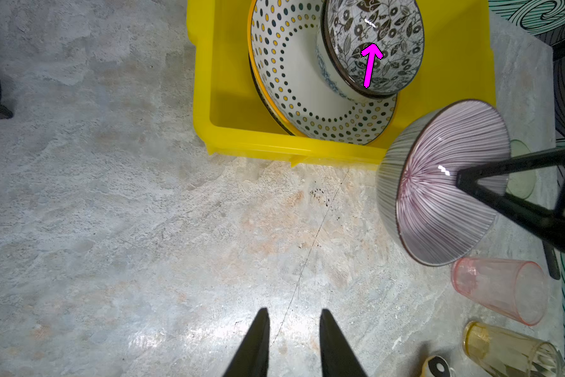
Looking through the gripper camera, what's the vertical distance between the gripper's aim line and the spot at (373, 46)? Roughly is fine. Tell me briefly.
0.12 meters up relative to the gripper axis.
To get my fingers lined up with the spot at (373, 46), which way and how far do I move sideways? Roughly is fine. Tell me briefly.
0.10 meters to the right.
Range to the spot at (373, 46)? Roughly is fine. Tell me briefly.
Roughly 0.26 meters from the viewpoint.
